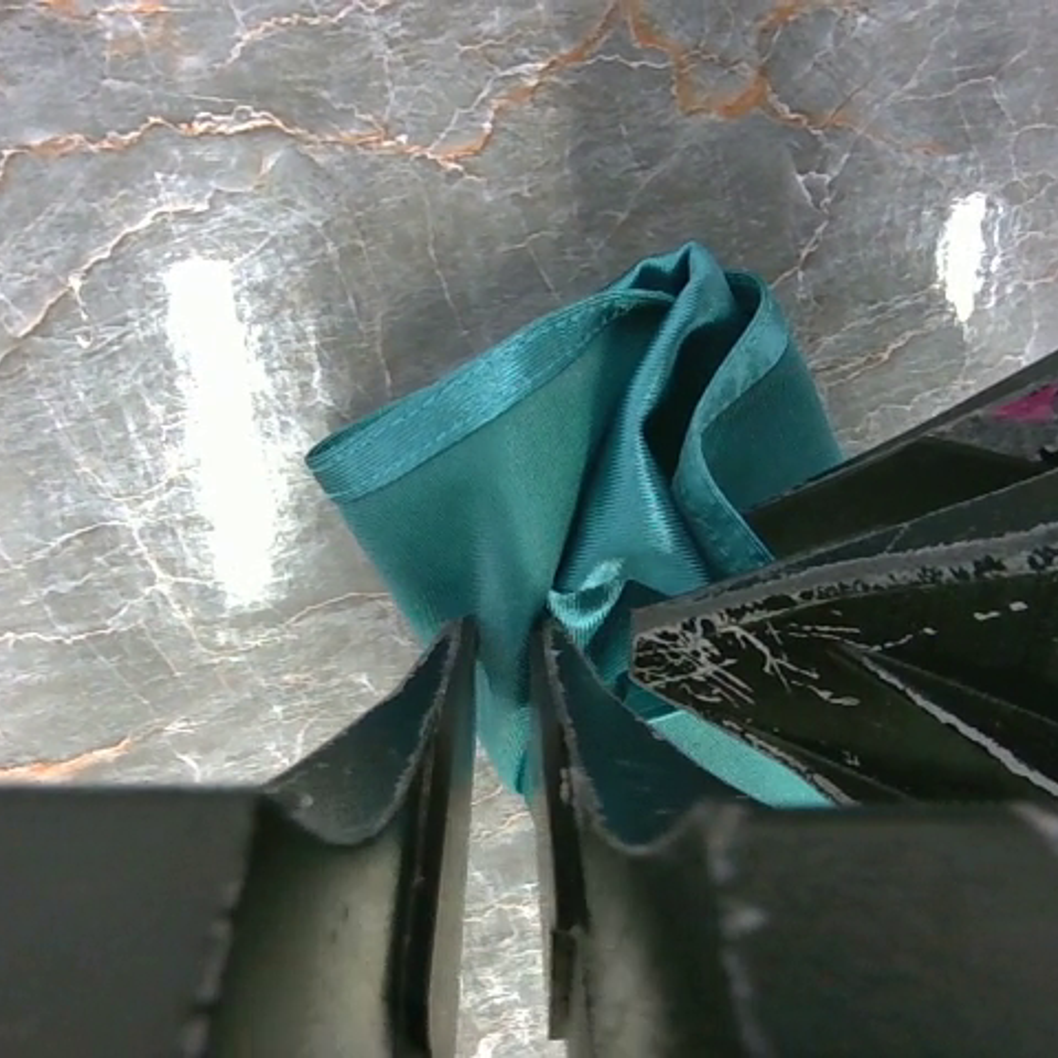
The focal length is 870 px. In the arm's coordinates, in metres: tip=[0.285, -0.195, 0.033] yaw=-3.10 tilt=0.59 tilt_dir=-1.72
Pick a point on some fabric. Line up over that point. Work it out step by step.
Fabric: at (569, 479)
Where the gripper would land: (501, 640)
Error right in the picture ~ 0.011 m
Error up in the picture ~ 0.029 m
Picture right, in the arm's axes = (cos(yaw), sin(yaw)) = (cos(-3.10), sin(-3.10)) = (-0.999, -0.042)
Picture up, in the arm's axes = (-sin(yaw), cos(yaw)) = (0.042, -0.999)
Move = error right * picture right + error up * picture up = 0.011 * (-0.999, -0.042) + 0.029 * (0.042, -0.999) = (-0.010, -0.029) m
New position = tip + move = (0.285, -0.195) + (-0.010, -0.029) = (0.275, -0.224) m
Distance to move = sqrt((-0.010)**2 + (-0.029)**2) = 0.031 m
Lined up before moving (within 0.02 m)? 0.031 >= 0.02, so no
